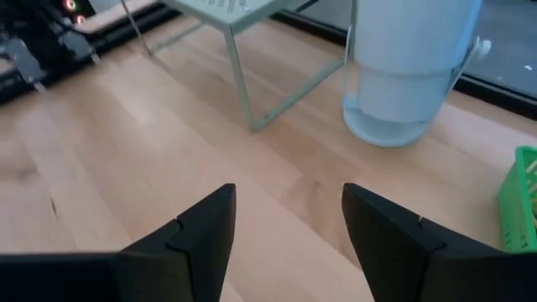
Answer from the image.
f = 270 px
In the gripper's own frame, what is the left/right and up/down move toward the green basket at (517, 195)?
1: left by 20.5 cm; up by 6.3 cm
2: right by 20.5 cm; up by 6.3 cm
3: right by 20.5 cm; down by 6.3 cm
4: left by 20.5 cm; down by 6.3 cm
3

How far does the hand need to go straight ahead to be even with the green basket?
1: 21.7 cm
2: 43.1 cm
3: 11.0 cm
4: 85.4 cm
3

